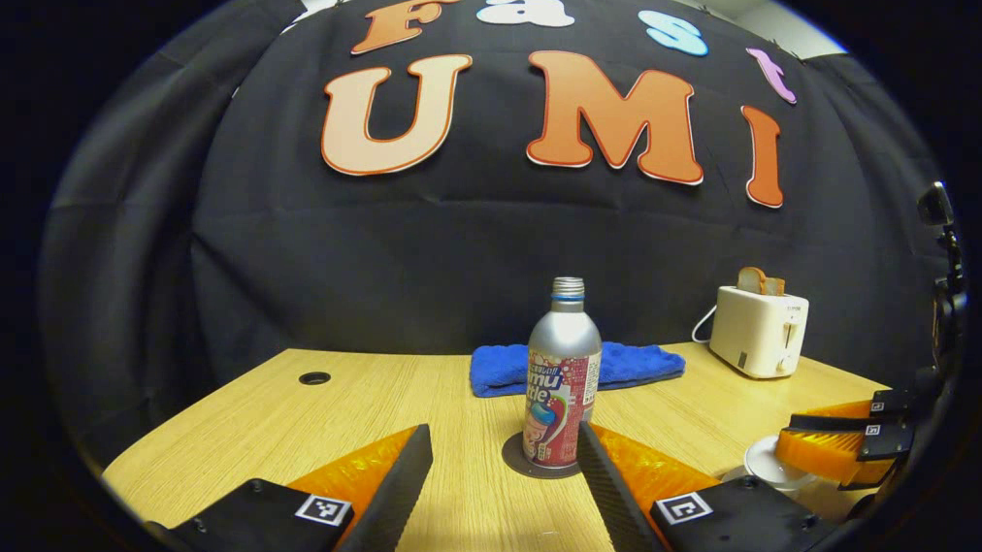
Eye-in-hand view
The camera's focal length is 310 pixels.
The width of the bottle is 60 millimeters.
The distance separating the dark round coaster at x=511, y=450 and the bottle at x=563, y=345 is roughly 159 millimeters.
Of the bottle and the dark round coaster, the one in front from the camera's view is the bottle.
